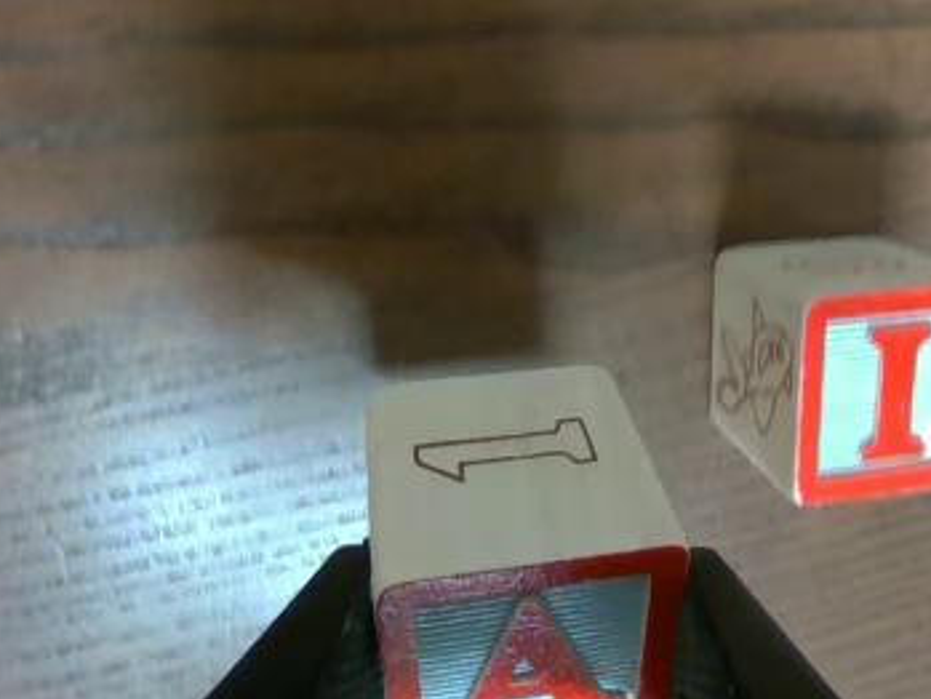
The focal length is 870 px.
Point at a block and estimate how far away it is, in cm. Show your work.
Location: (526, 540)
Edge pixels: (371, 580), (687, 549)
Size in pixels = sqrt((687 - 371)**2 + (580 - 549)**2) = 318 px
True size ~ 2.9 cm
Distance from the camera = focal length * true size / size in pixels = 870 * 2.9 / 318 = 7.9 cm
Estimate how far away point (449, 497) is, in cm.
8.6
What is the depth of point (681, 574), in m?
0.082
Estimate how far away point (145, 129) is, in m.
0.119
